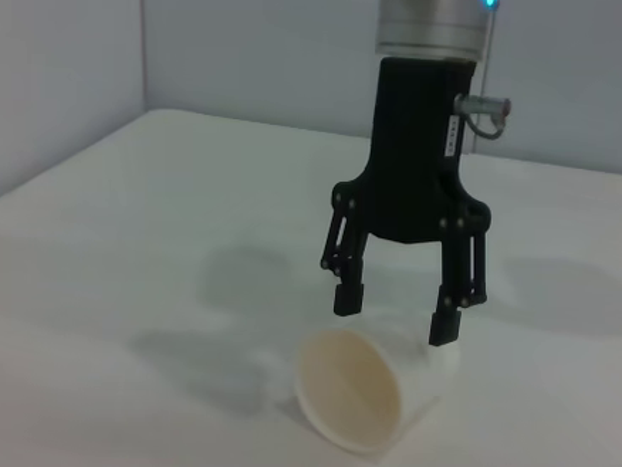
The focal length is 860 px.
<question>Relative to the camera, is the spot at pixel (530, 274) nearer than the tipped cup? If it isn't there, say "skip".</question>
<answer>no</answer>
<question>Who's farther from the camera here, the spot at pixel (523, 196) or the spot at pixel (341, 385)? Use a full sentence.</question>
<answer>Comparing how far the spot at pixel (523, 196) and the spot at pixel (341, 385) are from the camera, the farther is the spot at pixel (523, 196).</answer>
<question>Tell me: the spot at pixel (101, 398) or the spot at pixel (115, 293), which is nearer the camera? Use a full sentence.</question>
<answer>In the comparison between the spot at pixel (101, 398) and the spot at pixel (115, 293), the closer to the camera is the spot at pixel (101, 398).</answer>
